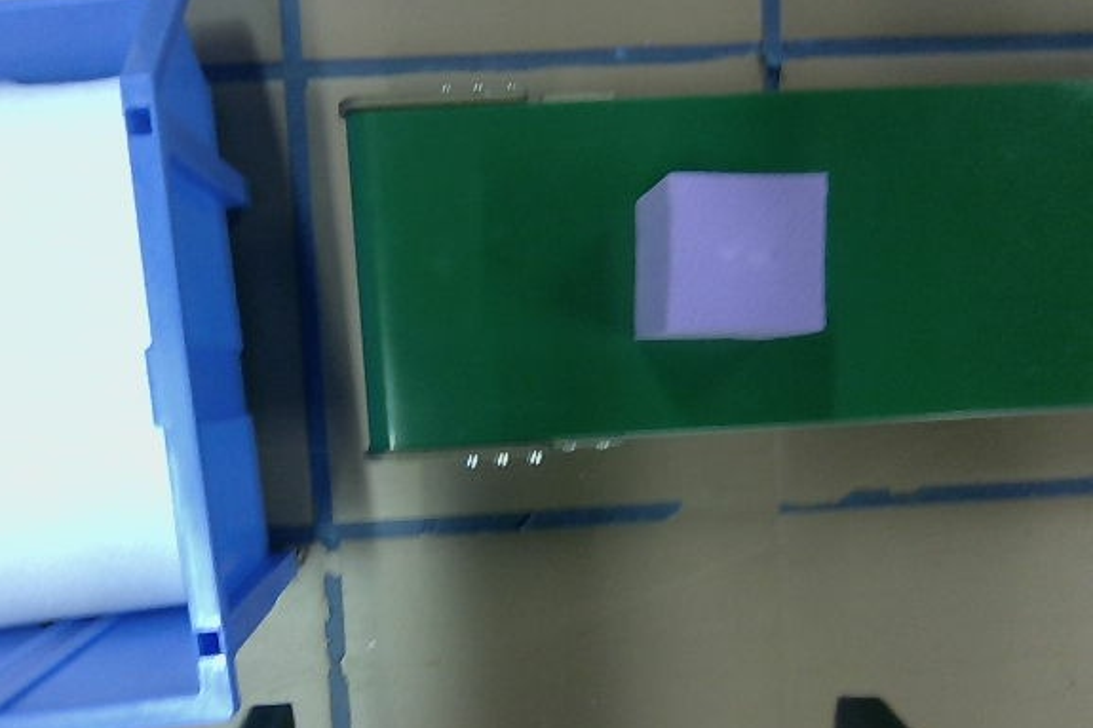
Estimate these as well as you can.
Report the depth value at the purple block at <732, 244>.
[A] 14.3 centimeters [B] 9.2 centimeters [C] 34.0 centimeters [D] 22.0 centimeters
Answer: C
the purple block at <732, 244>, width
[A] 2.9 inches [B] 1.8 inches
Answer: A
